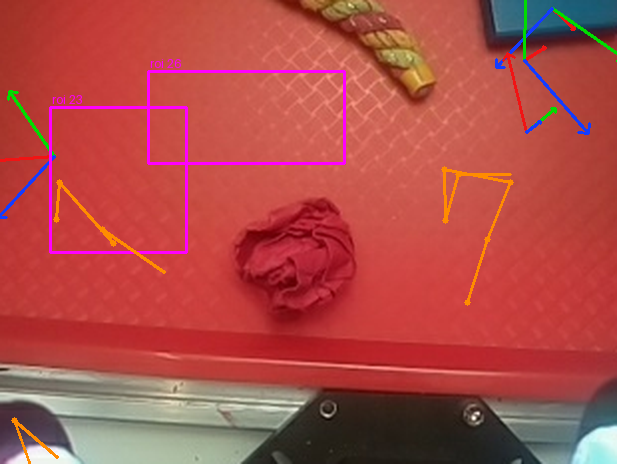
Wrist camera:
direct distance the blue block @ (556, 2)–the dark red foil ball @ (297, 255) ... 15.6 cm.
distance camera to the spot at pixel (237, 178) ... 29.0 cm.
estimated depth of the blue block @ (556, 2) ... 27.4 cm.
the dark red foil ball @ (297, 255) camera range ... 25.1 cm.
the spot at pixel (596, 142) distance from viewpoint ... 28.6 cm.
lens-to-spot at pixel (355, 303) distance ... 28.7 cm.
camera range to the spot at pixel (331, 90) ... 28.9 cm.
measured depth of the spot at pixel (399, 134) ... 28.8 cm.
